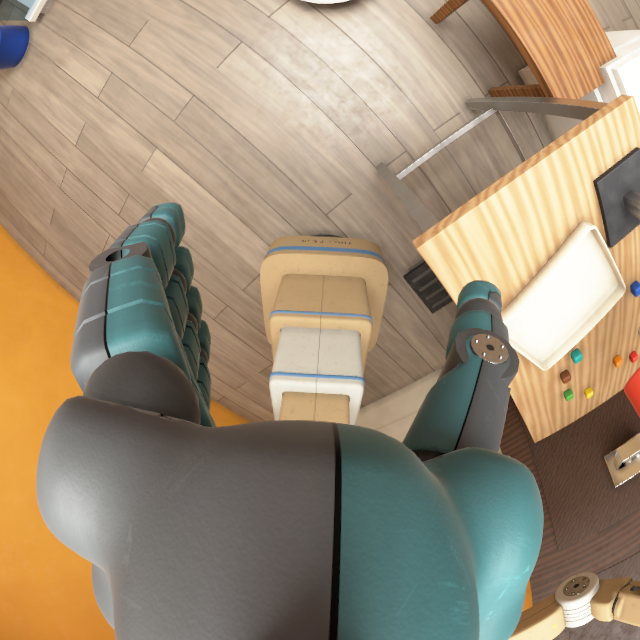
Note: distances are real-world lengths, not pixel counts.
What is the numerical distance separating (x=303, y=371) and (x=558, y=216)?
67.9cm

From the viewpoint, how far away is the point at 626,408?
2.058 ft

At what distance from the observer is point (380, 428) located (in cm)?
173.5

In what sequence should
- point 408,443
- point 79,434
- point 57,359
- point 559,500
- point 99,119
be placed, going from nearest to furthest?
point 79,434 < point 408,443 < point 559,500 < point 99,119 < point 57,359

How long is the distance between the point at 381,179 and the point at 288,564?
1.203 m

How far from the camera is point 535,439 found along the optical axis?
75.6 centimetres

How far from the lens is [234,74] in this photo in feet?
2.610

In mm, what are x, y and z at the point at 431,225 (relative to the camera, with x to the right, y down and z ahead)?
(190, -161, 460)

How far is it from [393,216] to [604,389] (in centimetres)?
103.0

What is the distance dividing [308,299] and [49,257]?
1.771m

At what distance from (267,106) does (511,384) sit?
46.54 inches

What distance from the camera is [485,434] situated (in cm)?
7.9

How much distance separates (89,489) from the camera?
0.026 m

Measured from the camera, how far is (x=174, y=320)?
0.388 ft

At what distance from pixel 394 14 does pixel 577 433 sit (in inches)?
66.30

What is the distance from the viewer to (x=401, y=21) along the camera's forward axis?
0.633 meters

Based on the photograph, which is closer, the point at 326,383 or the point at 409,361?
the point at 326,383

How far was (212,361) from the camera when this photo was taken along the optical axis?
1.760 m

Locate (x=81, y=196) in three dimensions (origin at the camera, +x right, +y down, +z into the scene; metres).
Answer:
(-1.237, -0.641, 1.077)

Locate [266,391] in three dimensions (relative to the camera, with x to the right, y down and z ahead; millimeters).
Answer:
(-359, 480, 1912)

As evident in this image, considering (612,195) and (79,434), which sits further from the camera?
(612,195)

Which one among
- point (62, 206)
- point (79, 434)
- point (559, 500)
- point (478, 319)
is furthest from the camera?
point (62, 206)

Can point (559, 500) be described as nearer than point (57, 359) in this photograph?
Yes
